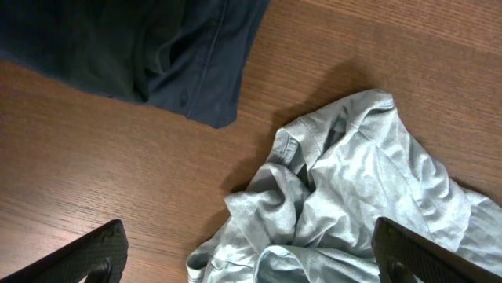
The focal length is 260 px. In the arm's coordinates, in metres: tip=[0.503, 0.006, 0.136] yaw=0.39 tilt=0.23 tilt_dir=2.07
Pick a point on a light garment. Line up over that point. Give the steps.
Light garment: pixel (347, 173)
Where the gripper would land: (255, 144)
Error right in the image ≈ 0.086 m
Error up in the image ≈ -0.027 m
Image right, in the arm's axes = (cos(yaw), sin(yaw)) = (cos(0.39), sin(0.39)) = (0.925, 0.380)
Image up, in the arm's axes = (-sin(yaw), cos(yaw)) = (-0.380, 0.925)
Move = error right · image right + error up · image up = 0.086 · (0.925, 0.380) + (-0.027) · (-0.380, 0.925) = (0.090, 0.008) m
Goal = tip + move = (0.503, 0.006) + (0.090, 0.008) = (0.593, 0.014) m
Length of the move = √(0.090² + 0.008²) = 0.090 m
Already lined up (within 0.02 m)? 0.090 ≥ 0.02, so no
